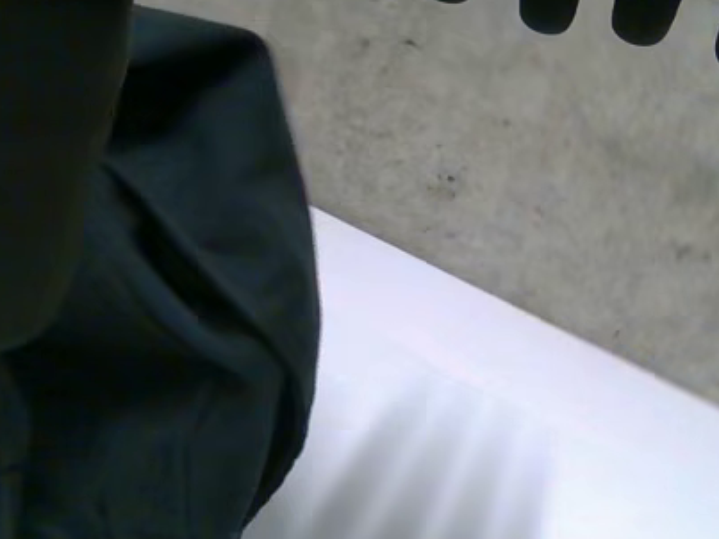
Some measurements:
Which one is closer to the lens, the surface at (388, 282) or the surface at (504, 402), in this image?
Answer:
The surface at (504, 402)
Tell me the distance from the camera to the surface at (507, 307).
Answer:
23.1 in
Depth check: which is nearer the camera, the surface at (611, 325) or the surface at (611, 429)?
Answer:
The surface at (611, 429)
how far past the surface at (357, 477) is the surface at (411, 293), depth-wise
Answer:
7.3 in
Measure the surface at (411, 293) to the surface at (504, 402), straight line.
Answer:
4.9 in
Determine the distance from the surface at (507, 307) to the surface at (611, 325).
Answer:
3.7 in
